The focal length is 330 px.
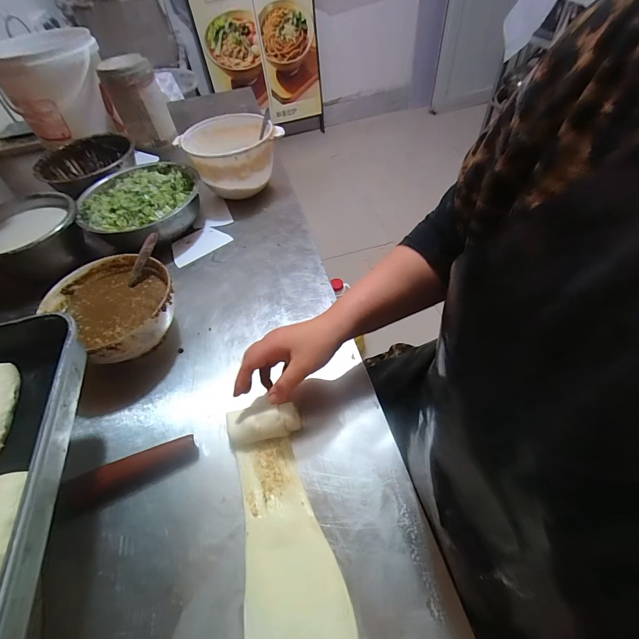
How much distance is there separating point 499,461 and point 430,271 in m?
0.227

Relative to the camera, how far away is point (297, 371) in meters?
0.349

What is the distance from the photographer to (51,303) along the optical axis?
465 mm

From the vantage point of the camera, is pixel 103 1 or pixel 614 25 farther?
pixel 103 1

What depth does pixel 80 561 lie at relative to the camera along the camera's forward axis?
1.086ft

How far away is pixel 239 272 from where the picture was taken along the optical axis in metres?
0.590

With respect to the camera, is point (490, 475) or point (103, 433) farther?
point (103, 433)

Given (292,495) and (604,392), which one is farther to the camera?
(292,495)

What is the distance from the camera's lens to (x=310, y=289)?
55.0 cm

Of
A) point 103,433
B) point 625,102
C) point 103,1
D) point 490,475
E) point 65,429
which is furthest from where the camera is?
point 103,1

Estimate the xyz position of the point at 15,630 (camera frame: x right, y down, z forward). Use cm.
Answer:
(-20.5, 20.9, 21.2)

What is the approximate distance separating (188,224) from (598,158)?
63.7cm

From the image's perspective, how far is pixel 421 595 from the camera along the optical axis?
0.299 meters

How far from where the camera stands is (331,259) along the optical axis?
1.847 meters

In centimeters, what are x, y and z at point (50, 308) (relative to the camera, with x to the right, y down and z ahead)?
(-38.3, -1.6, 46.0)

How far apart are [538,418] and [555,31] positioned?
2194mm

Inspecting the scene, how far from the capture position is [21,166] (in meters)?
1.043

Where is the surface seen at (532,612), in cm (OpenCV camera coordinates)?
(12.6, 17.4, 19.2)

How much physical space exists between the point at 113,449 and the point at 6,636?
0.210 m

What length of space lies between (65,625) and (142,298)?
1.217 feet

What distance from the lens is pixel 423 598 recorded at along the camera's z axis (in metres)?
0.298

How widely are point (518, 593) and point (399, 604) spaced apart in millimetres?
141

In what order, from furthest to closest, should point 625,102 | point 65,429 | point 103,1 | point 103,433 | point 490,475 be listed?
point 103,1
point 103,433
point 65,429
point 490,475
point 625,102
